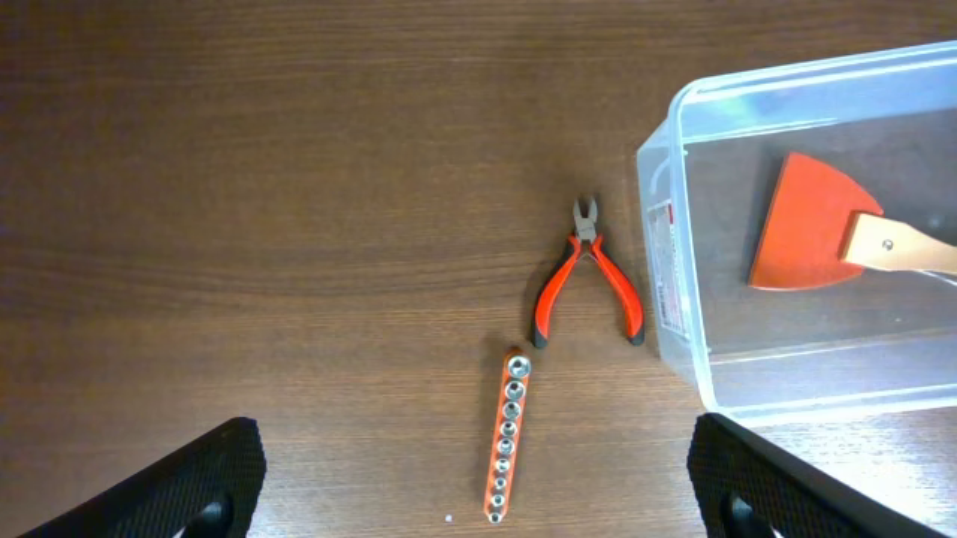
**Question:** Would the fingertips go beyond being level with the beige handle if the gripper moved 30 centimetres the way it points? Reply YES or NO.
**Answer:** YES.

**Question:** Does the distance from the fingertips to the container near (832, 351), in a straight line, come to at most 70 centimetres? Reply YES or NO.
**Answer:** YES.

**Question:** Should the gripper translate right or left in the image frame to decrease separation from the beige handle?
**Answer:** right

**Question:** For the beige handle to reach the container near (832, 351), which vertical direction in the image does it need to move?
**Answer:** down

